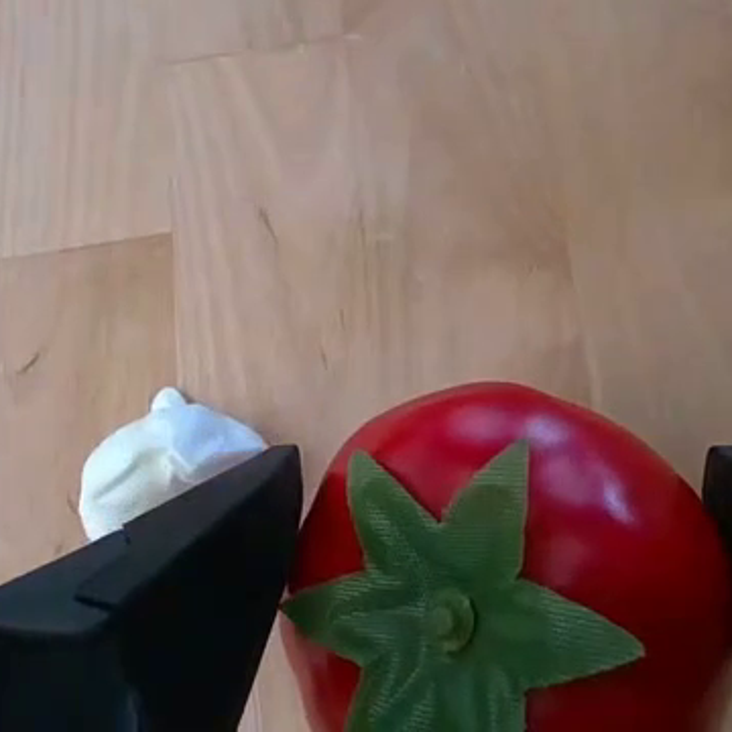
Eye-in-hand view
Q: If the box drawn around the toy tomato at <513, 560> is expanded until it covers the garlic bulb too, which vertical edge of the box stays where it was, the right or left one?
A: right
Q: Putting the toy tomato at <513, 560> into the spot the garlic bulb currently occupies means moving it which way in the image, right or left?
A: left
